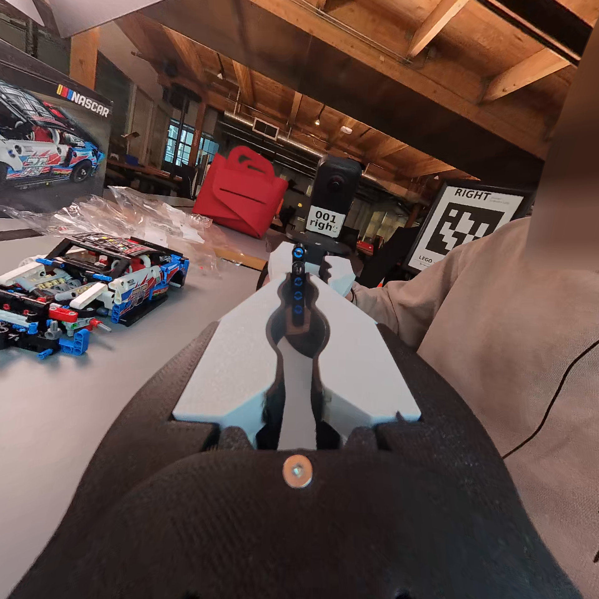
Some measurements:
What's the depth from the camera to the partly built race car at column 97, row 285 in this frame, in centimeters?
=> 26.4 cm.
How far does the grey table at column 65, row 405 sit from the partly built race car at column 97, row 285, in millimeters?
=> They're about 130 mm apart.
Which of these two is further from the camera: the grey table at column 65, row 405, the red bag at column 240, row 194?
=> Farther: the red bag
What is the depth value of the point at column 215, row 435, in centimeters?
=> I'd say 6.1 cm.
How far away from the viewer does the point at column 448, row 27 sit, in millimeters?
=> Roughly 2902 mm.
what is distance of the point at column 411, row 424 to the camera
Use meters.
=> The depth is 0.063 m.
